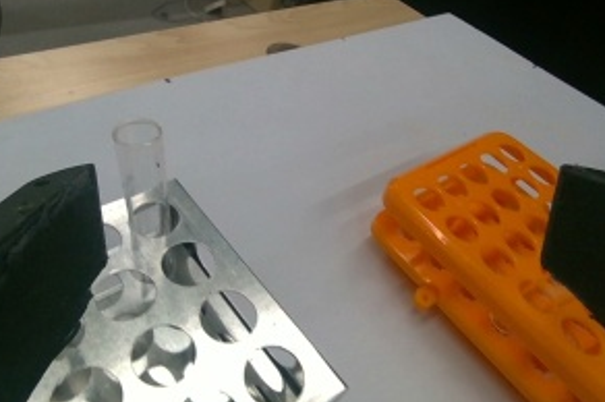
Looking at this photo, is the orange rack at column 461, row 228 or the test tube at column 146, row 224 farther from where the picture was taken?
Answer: the orange rack
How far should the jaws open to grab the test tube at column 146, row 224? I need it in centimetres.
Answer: 1.4 cm
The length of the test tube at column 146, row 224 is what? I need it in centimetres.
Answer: 4.3 cm
